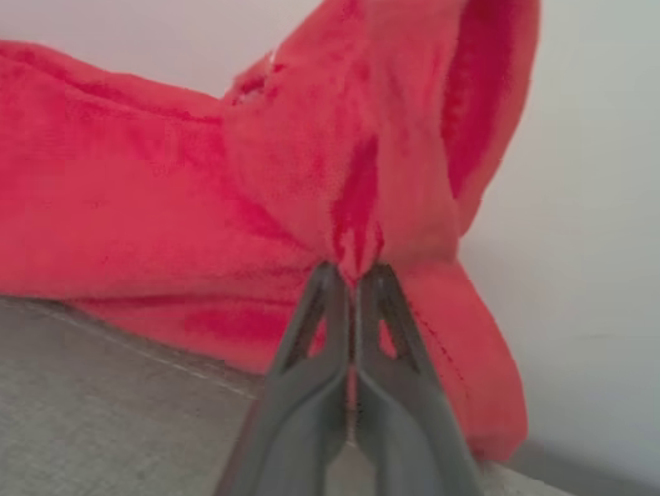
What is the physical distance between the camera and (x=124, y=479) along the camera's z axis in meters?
0.17

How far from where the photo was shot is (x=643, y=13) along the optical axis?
7.37 inches

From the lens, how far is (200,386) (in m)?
0.21

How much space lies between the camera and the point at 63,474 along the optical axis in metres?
0.17

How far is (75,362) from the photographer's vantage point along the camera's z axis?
0.21 m

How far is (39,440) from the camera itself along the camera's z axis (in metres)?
0.18

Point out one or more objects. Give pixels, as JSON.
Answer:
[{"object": "garment", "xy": [46, 183]}]
